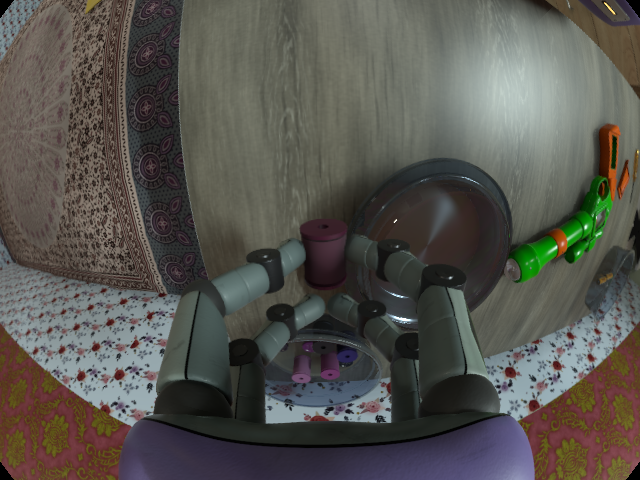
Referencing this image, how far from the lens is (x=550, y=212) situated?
0.674 ft

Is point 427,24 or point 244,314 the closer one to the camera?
point 427,24

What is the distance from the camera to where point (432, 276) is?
0.076m

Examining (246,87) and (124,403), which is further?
(124,403)

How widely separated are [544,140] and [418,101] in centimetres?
18.0

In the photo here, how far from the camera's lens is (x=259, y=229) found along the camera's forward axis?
0.220 m

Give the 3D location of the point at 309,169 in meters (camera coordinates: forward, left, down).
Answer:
(0.196, 0.009, -0.061)

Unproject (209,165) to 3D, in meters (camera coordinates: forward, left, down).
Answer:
(0.193, 0.102, -0.069)

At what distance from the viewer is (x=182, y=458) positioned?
19 mm

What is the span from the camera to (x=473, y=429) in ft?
0.075

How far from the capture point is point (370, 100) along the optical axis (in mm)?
170

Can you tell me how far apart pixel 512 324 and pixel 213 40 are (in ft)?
1.832

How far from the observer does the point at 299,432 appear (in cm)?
2.8

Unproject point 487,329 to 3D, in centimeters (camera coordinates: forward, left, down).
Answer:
(28.9, -26.8, 14.3)

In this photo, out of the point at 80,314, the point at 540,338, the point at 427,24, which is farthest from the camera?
the point at 80,314

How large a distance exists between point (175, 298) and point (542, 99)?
0.835 metres

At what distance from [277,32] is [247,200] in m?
0.158

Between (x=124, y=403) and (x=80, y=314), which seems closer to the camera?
(x=124, y=403)

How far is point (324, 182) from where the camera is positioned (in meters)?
0.201

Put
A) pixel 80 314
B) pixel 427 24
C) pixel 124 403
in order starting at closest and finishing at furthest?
pixel 427 24 < pixel 124 403 < pixel 80 314

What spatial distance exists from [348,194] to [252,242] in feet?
0.340

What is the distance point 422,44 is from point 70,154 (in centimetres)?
85.1

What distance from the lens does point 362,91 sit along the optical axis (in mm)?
166
